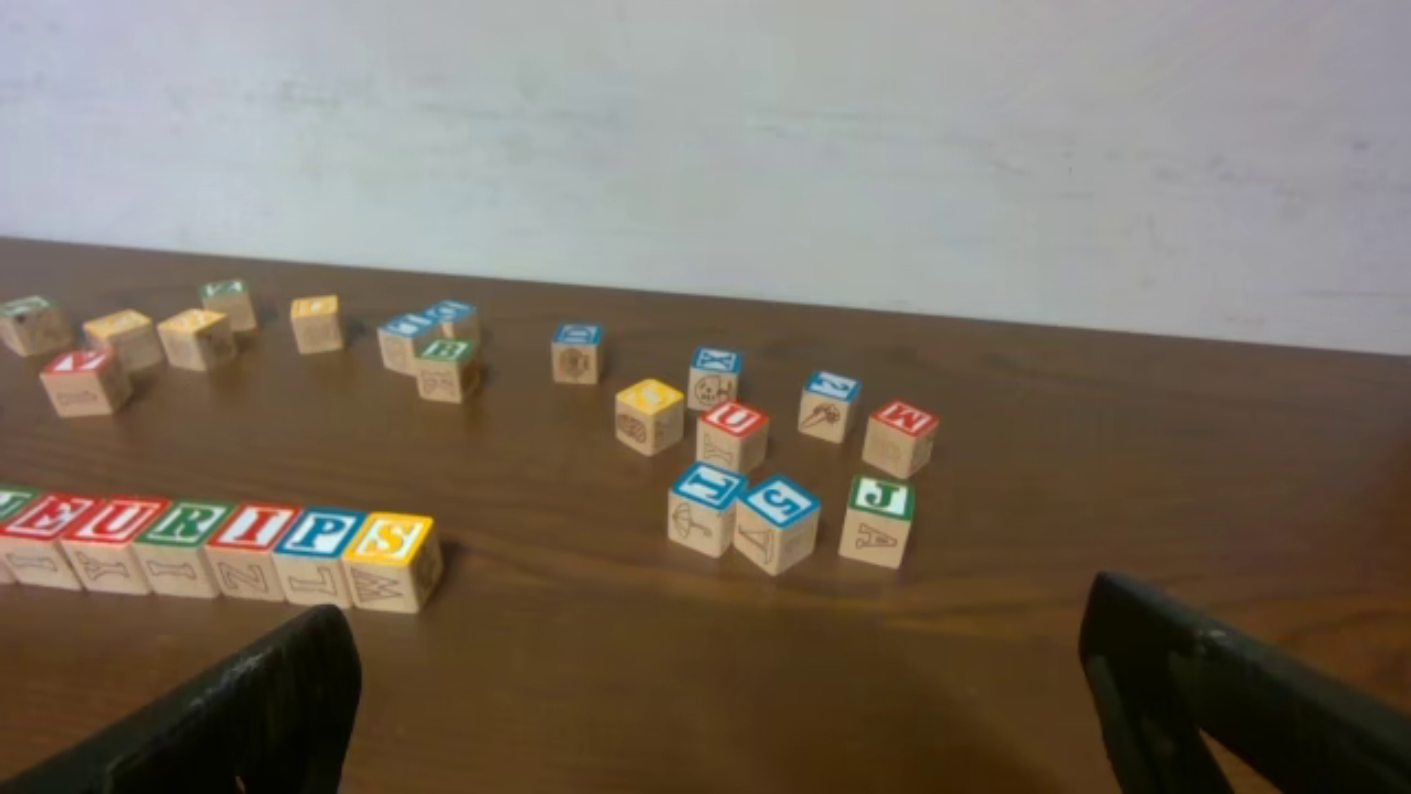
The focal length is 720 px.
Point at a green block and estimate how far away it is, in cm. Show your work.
Position in the image: (885, 497)
Edges: (852, 492), (913, 503)
Size in the image = √((913 - 852)² + (503 - 492)²) = 62 px
Physical size ≈ 2.9 cm
Distance from the camera = focal length × physical size / size in the image = 720 × 2.9 / 62 = 33.7 cm
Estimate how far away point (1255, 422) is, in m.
0.488
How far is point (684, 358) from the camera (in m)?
0.525
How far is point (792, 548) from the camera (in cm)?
34.0
